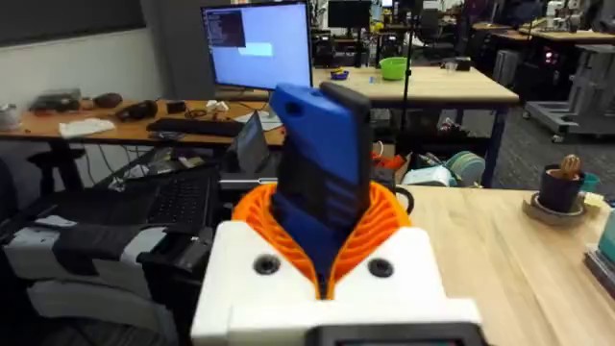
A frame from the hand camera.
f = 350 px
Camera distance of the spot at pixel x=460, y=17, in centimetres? roughly 599.5 cm
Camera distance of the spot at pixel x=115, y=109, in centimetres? roughly 192.2 cm
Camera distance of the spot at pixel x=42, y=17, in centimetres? roughly 214.9 cm
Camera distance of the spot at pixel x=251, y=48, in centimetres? roughly 150.4 cm
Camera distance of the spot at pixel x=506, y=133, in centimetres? roughly 354.3 cm
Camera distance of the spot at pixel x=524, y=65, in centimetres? roughly 424.4 cm
